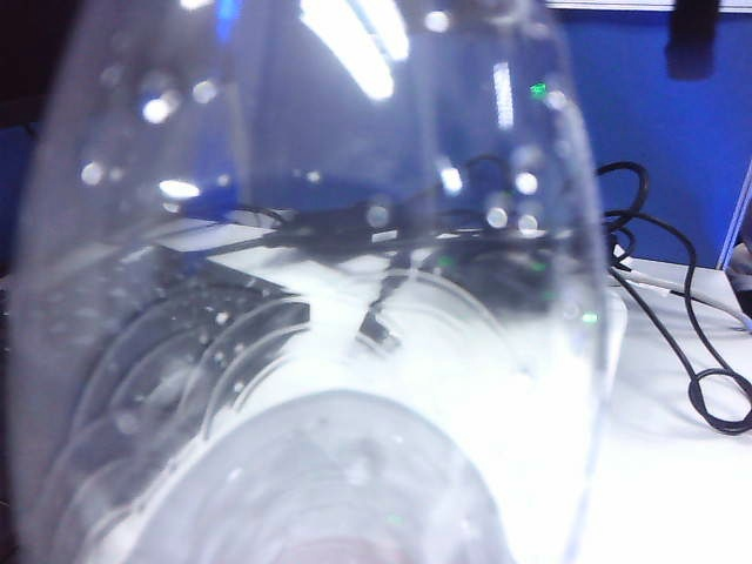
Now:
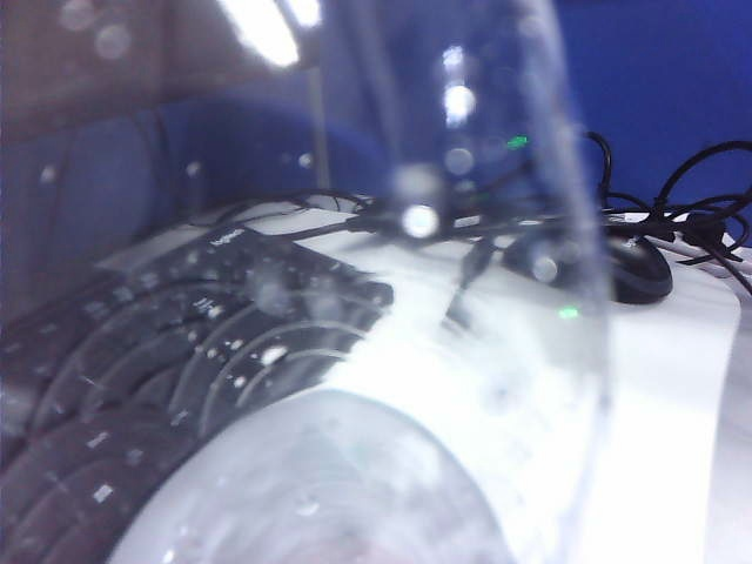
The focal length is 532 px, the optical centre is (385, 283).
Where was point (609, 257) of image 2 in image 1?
[509, 270]
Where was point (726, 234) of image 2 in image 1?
[617, 245]
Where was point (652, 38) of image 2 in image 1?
[546, 68]
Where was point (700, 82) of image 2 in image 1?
[590, 109]
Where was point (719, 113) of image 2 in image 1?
[608, 137]
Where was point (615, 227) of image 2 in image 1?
[514, 242]
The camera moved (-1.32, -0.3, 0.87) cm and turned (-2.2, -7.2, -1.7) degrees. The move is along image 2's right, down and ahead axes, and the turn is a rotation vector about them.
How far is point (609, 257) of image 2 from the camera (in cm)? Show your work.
Same point in image 1: (509, 270)
Lens distortion: small
Corrected for the turn = (509, 270) rotated by (2.2, 7.2, 1.7) degrees = (583, 253)
Parallax in x = 583 - 609 = -26 px
Pixels from centre = 583 - 385 = 198 px
Depth = (focal length × move right - pixels from centre × move ahead) / parallax = (532 × (-1.32) - 198 × 0.87) / (-26) = (-702.24 - 172.26) / (-26) = -874.5 / (-26) = 33.6 cm
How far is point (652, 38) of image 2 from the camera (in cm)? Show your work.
Same point in image 1: (546, 68)
Lens distortion: small
Corrected for the turn = (546, 68) rotated by (2.2, 7.2, 1.7) degrees = (633, 39)
Parallax in x = 633 - 652 = -19 px
Pixels from centre = 633 - 385 = 248 px
Depth = (focal length × move right - pixels from centre × move ahead) / parallax = (532 × (-1.32) - 248 × 0.87) / (-19) = (-702.24 - 215.76) / (-19) = -918 / (-19) = 48.3 cm
